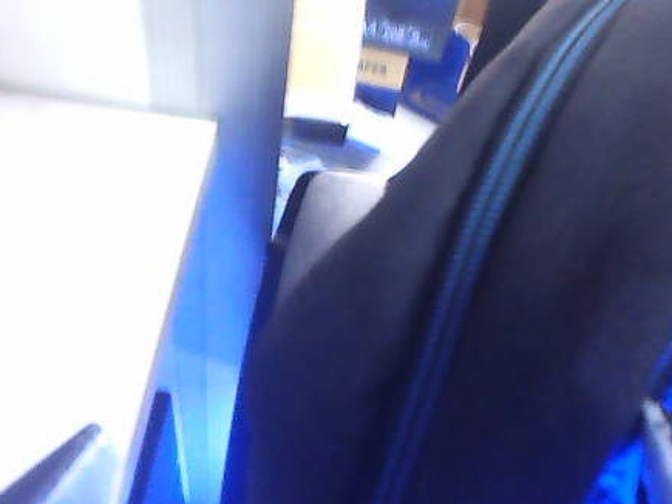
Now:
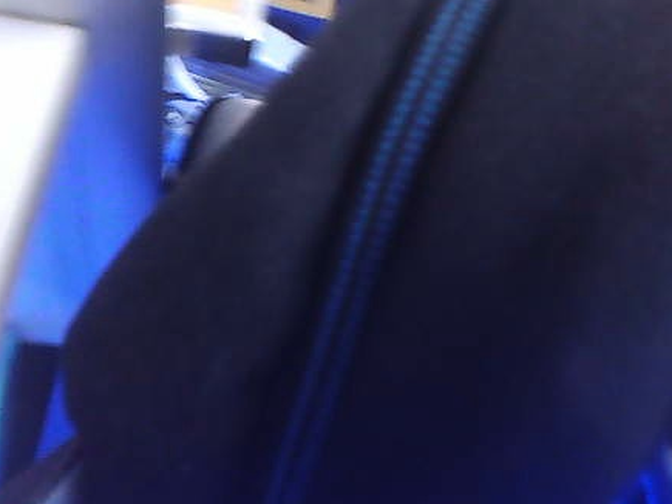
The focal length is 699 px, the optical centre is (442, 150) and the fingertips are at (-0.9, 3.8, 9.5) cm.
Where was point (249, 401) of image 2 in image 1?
[379, 400]
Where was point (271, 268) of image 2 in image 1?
[390, 311]
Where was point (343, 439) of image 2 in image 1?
[444, 429]
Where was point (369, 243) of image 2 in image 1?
[457, 297]
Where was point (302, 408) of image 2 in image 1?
[415, 407]
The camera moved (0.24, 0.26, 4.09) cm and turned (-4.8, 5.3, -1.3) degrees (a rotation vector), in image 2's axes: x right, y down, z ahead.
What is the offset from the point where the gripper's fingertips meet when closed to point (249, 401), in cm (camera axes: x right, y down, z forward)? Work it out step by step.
In image 1: (379, 400)
Lens distortion: small
Without the rotation = (379, 400) rotated by (4.8, -5.3, 1.3) degrees = (311, 336)
Parallax in y = 336 − 401 = -65 px
Pixels from centre = 336 − 150 = 186 px
Depth = (focal length × move down − pixels from centre × move ahead) / parallax = (699 × 0.26 − 186 × 4.09) / (-65) = (181.74 − 760.74) / (-65) = -579 / (-65) = 8.9 cm
Right of the camera = (x − centre x) × depth / focal length = (249 − 442) × 8.9 / 699 = -2.5 cm
Down from the camera = (y − centre y) × depth / focal length = (401 − 150) × 8.9 / 699 = 3.2 cm
From the fingertips = (right, down, depth) − fingertips = (-2.5, 3.2, 8.9) − (-0.9, 3.8, 9.5) = (-1.6, -0.6, -0.6) cm
Between the fingers? yes
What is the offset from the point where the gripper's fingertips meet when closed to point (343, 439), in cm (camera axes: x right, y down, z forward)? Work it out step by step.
In image 1: (444, 429)
Lens distortion: small
Without the rotation = (444, 429) rotated by (4.8, -5.3, 1.3) degrees = (374, 363)
Parallax in y = 363 − 439 = -76 px
Pixels from centre = 363 − 150 = 213 px
Depth = (focal length × move down − pixels from centre × move ahead) / parallax = (699 × 0.26 − 213 × 4.09) / (-76) = (181.74 − 871.17) / (-76) = -689.43 / (-76) = 9.1 cm
Right of the camera = (x − centre x) × depth / focal length = (343 − 442) × 9.1 / 699 = -1.3 cm
Down from the camera = (y − centre y) × depth / focal length = (439 − 150) × 9.1 / 699 = 3.8 cm
From the fingertips = (right, down, depth) − fingertips = (-1.3, 3.8, 9.1) − (-0.9, 3.8, 9.5) = (-0.4, 0.0, -0.4) cm
Between the fingers? yes
